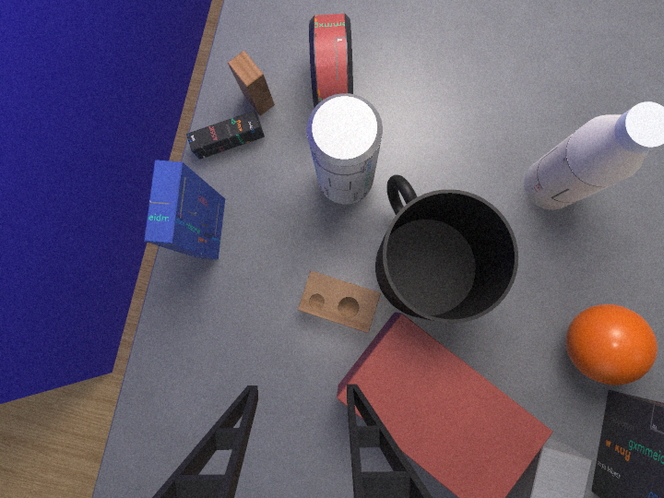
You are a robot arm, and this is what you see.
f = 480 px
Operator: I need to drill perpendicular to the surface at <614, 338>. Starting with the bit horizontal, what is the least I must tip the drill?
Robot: Around 67 deg.
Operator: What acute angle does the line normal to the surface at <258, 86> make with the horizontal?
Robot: Around 0 deg.
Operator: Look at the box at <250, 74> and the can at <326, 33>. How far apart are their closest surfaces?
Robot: Around 41 mm.
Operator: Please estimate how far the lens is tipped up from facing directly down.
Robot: Around 7 deg.
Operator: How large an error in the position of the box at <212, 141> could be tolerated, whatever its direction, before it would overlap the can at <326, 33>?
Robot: Around 53 mm.
